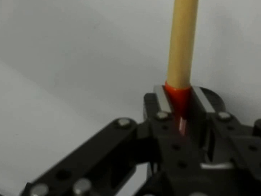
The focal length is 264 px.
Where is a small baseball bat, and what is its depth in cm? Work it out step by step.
Position in the image: (184, 19)
Edges: (170, 35), (194, 38)
Apparent size = √((194 - 170)² + (38 - 35)²) = 24 px
True size ≈ 1.3 cm
Depth = focal length × true size / apparent size = 264 × 1.3 / 24 = 14.3 cm
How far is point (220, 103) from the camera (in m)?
0.27
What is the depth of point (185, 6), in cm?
13.6
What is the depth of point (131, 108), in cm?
31.9
